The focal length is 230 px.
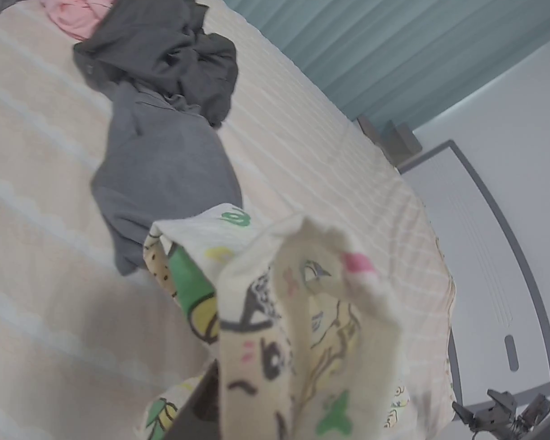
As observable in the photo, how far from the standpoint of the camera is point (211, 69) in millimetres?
311

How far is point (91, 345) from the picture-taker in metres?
0.13

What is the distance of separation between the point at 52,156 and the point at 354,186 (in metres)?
0.72

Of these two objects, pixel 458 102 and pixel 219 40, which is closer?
pixel 219 40

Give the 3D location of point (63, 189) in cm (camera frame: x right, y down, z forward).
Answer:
(-18.8, -2.6, 16.0)

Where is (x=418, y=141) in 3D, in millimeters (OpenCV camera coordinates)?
(1013, -540, 1452)

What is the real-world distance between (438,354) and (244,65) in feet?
3.54

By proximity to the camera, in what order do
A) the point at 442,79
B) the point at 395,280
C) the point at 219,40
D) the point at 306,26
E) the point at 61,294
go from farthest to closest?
the point at 442,79 → the point at 306,26 → the point at 395,280 → the point at 219,40 → the point at 61,294

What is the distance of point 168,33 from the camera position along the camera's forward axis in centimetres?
21.9

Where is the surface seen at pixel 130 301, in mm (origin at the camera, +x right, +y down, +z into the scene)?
(-121, 70, 172)

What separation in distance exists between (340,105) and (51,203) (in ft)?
5.61

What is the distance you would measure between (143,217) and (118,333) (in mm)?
98

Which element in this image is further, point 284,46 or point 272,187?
point 284,46

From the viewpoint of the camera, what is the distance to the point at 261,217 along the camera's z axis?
1.090 ft

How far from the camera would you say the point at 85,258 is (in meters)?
0.16

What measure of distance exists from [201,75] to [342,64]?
1.37 m

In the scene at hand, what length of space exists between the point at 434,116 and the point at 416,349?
169.5 cm

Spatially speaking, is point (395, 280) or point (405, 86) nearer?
point (395, 280)

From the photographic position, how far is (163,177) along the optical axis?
0.17 m

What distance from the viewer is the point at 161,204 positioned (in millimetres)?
165

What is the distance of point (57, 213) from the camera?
0.492 feet

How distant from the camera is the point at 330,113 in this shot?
3.140ft

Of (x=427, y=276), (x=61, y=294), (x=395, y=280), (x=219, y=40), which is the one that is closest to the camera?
(x=61, y=294)
